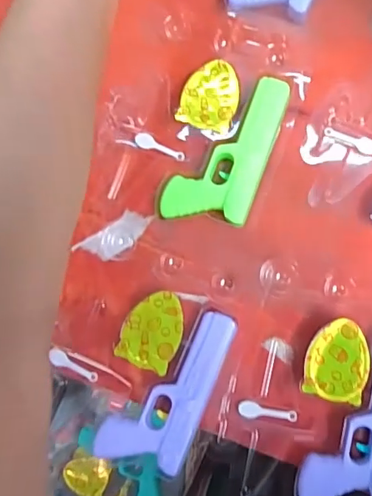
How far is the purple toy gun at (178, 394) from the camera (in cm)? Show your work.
Edge pixels: (222, 313), (159, 470)
True span parallel to the image plane: about 11.3 cm
Span in pixels = sqrt((222 - 159)^2 + (470 - 313)^2) = 169 px
Focal length: about 480 px
Distance = focal length * true span / span in pixels = 480 * 11.3 / 169 = 32.1 cm
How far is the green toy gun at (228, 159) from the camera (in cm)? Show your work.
Edge pixels: (286, 82), (162, 218)
True span parallel to the image plane: about 13.1 cm
Span in pixels = sqrt((286 - 162)^2 + (218 - 82)^2) = 184 px
Distance = focal length * true span / span in pixels = 480 * 13.1 / 184 = 34.2 cm
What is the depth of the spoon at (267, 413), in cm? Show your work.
Edge pixels: (237, 409), (297, 413)
True span parallel to the image plane: about 4.0 cm
Span in pixels = sqrt((297 - 237)^2 + (413 - 409)^2) = 60 px
Distance = focal length * true span / span in pixels = 480 * 4.0 / 60 = 32.0 cm
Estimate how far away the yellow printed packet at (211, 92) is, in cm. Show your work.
Edge pixels: (225, 61), (198, 130)
True span parallel to the image plane: about 5.4 cm
Span in pixels = sqrt((225 - 198)^2 + (130 - 61)^2) = 74 px
Distance = focal length * true span / span in pixels = 480 * 5.4 / 74 = 35.0 cm
